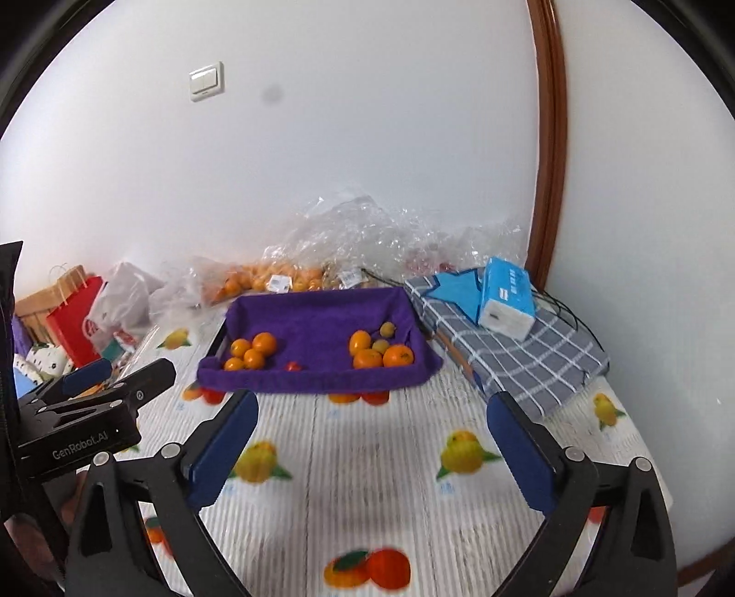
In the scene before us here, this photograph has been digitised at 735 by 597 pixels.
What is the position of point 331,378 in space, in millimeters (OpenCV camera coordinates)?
(-55, 88, 365)

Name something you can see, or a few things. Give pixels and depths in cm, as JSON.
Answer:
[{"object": "blue tissue pack", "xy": [506, 299], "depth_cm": 41.1}, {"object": "checked grey bag", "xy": [519, 354], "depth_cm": 39.9}, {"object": "purple towel", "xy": [317, 317], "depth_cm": 51.7}]

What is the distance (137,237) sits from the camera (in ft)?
1.920

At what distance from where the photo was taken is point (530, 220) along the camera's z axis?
0.642m

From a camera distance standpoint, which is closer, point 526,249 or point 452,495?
point 452,495

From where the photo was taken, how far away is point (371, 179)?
58.2 centimetres

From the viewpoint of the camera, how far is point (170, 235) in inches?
23.65

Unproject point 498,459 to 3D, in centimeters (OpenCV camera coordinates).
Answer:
(14.8, 17.4, 27.7)

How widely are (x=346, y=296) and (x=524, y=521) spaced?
1.515ft

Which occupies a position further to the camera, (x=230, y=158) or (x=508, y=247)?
(x=508, y=247)

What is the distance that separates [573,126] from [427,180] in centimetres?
39.7

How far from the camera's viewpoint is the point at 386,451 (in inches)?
11.94

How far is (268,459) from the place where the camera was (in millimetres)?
291

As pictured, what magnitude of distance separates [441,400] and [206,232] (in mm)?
659

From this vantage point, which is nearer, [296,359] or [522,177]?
[296,359]

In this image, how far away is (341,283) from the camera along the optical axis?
1.863 feet

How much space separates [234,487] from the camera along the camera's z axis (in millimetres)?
253

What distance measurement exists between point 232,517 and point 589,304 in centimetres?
75.7
